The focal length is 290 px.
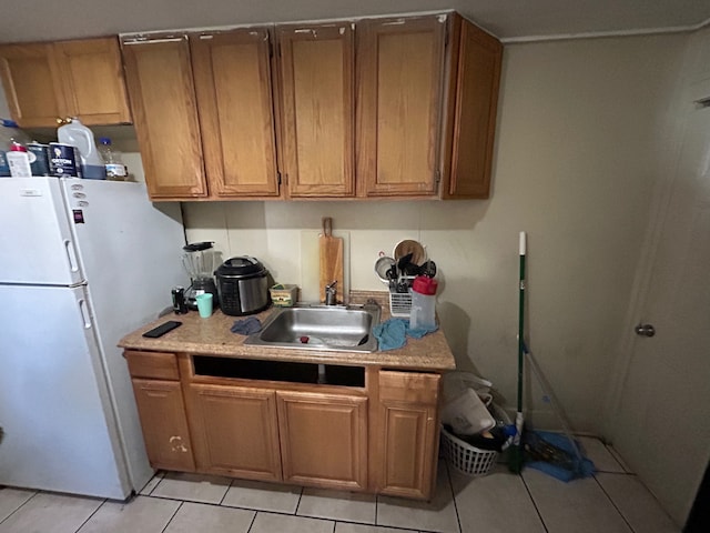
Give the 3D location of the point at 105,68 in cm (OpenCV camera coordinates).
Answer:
(-119, -95, 139)

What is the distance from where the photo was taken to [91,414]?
134 centimetres

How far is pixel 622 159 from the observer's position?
1492mm

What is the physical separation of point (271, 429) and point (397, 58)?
5.77 feet

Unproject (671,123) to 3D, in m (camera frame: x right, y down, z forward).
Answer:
(1.55, -0.70, 1.42)

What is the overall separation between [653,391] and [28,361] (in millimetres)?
3032

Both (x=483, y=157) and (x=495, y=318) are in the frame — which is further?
(x=495, y=318)

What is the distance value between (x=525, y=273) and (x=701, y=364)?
2.53 feet

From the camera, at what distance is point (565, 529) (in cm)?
134

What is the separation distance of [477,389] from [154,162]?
2199 millimetres

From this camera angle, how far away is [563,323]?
173 centimetres

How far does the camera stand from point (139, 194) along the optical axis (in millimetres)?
1501

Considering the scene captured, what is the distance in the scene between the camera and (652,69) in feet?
4.56

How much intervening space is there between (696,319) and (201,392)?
227cm

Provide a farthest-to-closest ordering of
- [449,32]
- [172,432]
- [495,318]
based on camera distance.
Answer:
[495,318], [172,432], [449,32]

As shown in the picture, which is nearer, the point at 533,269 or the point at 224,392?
the point at 224,392

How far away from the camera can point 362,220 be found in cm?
172

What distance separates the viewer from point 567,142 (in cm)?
151

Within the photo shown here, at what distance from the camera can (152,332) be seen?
1.41 m

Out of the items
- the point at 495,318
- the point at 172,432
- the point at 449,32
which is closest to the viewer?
the point at 449,32

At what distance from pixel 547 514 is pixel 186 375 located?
1.85 m

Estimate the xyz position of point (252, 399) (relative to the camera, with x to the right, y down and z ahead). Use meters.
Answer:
(-0.47, 0.61, 1.34)

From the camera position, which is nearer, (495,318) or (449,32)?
(449,32)
